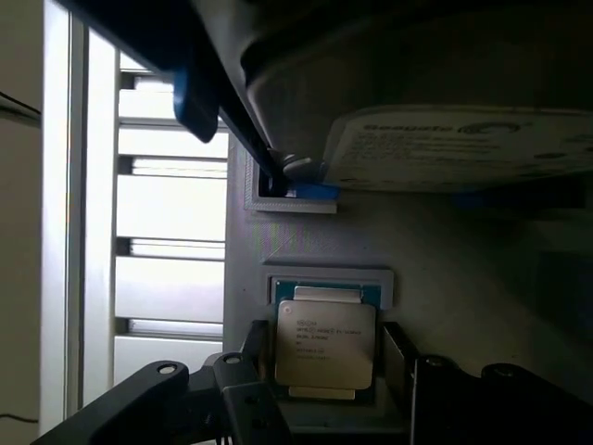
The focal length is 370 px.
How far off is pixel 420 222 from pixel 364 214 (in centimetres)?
2.5

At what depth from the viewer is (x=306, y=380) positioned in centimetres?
15.2

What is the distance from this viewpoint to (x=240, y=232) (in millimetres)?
164

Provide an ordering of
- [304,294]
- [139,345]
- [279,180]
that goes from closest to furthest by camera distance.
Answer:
1. [279,180]
2. [304,294]
3. [139,345]

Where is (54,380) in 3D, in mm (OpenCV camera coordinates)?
(-116, 74, 173)

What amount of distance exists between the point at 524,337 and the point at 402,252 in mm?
68

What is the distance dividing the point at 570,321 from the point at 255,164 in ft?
0.457

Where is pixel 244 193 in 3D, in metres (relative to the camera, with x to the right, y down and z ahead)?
(-0.023, -0.015, 0.164)

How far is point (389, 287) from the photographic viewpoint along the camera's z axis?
153 mm

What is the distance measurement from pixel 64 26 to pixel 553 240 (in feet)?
0.798

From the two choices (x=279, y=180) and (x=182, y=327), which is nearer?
(x=279, y=180)

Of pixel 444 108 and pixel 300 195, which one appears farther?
pixel 300 195

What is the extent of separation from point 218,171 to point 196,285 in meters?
0.055

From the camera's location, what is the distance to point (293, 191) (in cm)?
15.1

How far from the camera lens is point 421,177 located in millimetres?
110

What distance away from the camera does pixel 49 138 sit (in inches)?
6.65

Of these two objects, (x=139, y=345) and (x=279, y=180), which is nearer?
(x=279, y=180)

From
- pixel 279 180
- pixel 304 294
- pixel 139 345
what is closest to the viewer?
pixel 279 180

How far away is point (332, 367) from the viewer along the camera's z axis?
15.2 cm

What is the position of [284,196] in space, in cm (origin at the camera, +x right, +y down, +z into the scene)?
(-0.4, -1.2, 14.8)

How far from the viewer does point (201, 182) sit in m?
0.170

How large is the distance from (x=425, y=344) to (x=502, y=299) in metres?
0.040

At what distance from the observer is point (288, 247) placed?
6.45 inches
